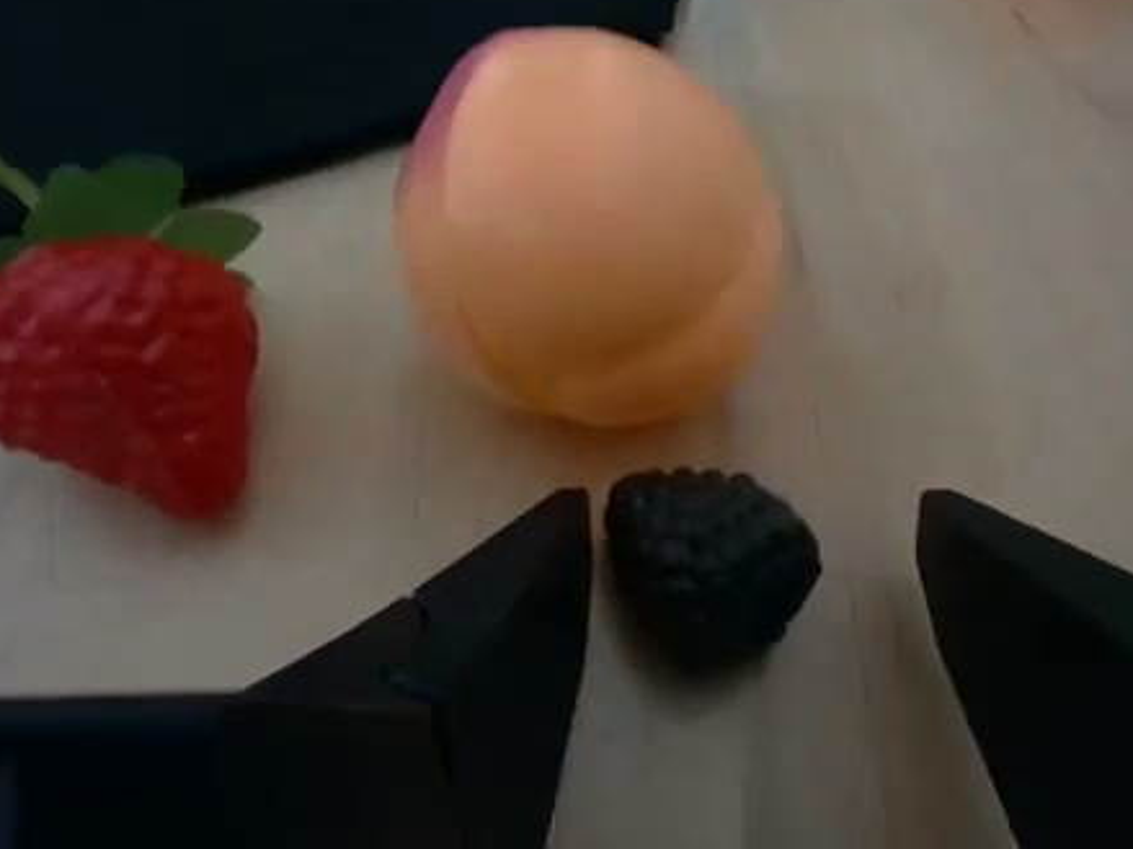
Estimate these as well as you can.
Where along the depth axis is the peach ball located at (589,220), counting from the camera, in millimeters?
around 92 mm
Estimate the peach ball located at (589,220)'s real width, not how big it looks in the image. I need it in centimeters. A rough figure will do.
around 5 cm
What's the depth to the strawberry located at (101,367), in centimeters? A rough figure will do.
around 9 cm
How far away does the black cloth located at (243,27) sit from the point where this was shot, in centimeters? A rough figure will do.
around 16 cm
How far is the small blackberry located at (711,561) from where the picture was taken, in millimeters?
around 94 mm
